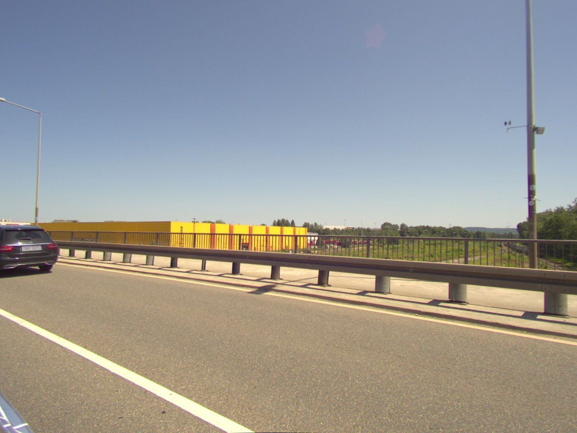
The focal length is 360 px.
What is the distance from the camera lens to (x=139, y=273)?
33.1ft

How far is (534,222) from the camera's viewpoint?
7.94 m

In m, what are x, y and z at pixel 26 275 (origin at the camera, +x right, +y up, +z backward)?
(-7.42, -1.63, -9.94)

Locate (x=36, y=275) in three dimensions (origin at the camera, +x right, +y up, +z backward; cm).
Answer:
(-707, -162, -988)

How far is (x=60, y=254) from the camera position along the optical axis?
10.1 m

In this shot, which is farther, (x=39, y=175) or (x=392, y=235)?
(x=39, y=175)

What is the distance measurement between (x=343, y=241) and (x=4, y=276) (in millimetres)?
9503

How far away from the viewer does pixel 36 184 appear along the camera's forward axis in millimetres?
22479

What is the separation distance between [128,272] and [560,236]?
1066 cm

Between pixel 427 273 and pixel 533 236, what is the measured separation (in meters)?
3.54

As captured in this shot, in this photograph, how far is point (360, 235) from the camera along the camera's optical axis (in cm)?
1017

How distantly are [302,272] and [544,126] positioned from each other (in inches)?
251

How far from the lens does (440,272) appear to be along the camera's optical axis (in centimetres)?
599

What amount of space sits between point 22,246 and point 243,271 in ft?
19.2

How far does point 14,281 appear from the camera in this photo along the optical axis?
903cm

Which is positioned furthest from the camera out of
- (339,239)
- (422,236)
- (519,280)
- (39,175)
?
(39,175)

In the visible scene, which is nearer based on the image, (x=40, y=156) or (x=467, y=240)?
(x=467, y=240)

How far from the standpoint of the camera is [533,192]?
7969mm

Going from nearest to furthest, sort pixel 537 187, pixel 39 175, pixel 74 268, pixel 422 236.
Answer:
pixel 537 187
pixel 422 236
pixel 74 268
pixel 39 175

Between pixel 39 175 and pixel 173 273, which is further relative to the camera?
pixel 39 175

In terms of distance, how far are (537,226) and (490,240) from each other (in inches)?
36.6

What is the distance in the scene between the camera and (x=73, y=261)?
13237 millimetres

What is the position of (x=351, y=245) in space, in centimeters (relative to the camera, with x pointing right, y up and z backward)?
(180, -80, -1040)
